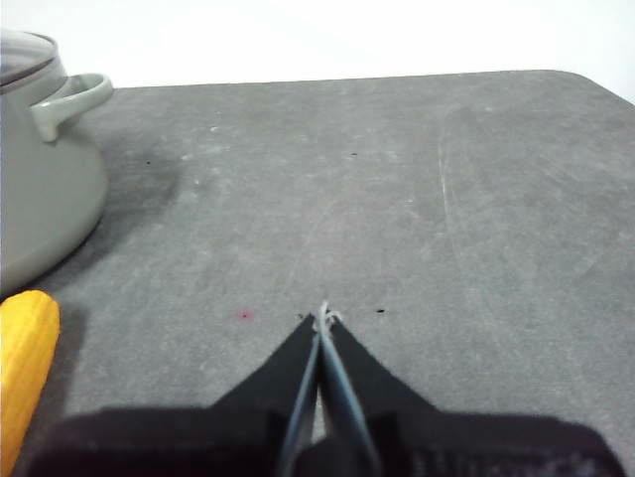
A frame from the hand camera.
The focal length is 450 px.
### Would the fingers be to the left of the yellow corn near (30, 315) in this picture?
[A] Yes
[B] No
B

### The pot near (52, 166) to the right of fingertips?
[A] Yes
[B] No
B

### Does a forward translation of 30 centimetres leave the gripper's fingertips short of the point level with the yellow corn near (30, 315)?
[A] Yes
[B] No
B

